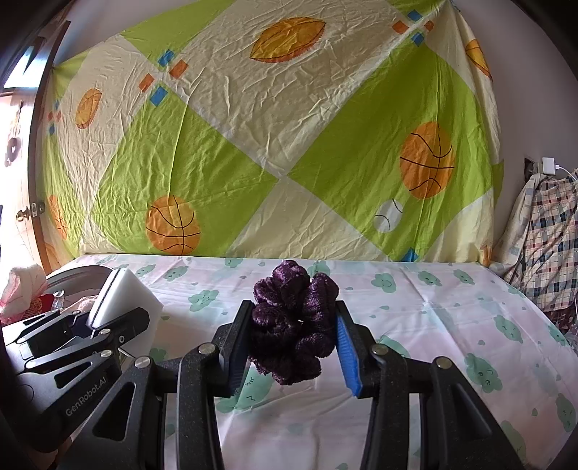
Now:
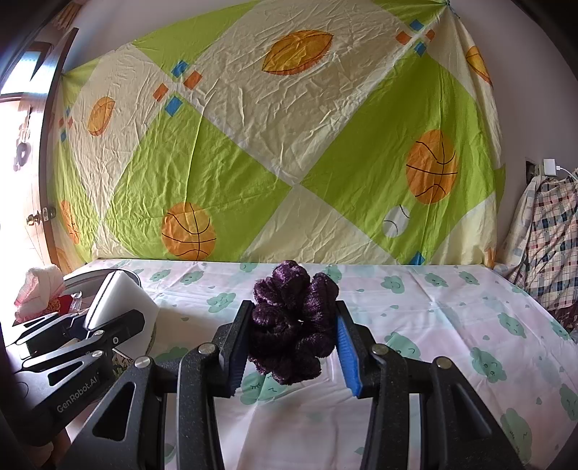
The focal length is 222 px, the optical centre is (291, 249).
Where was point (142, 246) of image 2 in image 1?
[127, 240]
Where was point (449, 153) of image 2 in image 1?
[446, 146]
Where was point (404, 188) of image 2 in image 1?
[397, 182]
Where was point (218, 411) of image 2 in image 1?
hidden
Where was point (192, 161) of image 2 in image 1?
[175, 153]
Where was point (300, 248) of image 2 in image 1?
[287, 242]
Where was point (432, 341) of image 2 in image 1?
[424, 345]
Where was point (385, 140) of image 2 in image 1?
[378, 131]
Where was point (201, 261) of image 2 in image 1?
[185, 256]
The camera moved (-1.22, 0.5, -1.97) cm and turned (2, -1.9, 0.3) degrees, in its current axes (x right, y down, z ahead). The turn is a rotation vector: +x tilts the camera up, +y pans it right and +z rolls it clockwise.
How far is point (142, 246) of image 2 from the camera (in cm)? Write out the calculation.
Same point in image 1: (127, 240)
Lens distortion: too large to triangulate
Depth ≈ 49.5 cm
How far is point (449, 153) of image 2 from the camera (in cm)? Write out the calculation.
Same point in image 1: (446, 146)
Lens distortion: too large to triangulate
Depth ≈ 35.5 cm
